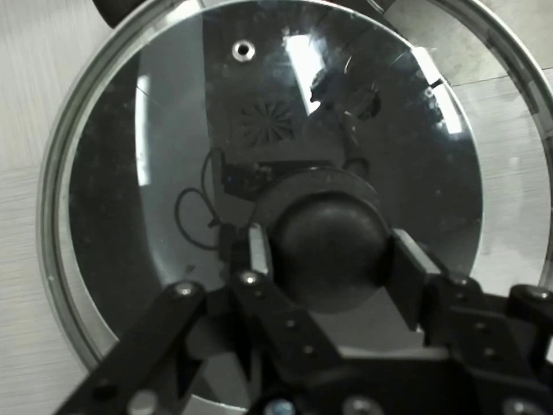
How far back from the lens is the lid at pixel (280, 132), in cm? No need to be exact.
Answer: The lid at pixel (280, 132) sits 22 cm from the camera.
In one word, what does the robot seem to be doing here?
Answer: Grasping
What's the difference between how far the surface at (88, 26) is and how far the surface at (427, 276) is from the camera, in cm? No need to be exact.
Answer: The distance from the camera to the surface at (88, 26) exceeds that to the surface at (427, 276) by 21 cm.
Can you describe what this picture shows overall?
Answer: A black gripper is reaching around the dark round knob of a clear glass lid with a metal rim. The glass shows bright reflections and looks dark across much of its surface. A pale surface with a light wood-like grain is visible on the left.
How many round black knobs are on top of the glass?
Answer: Just one
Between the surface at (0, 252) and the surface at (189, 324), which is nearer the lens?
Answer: Of the two, the surface at (189, 324) and the surface at (0, 252), the one nearest the camera is the surface at (189, 324).
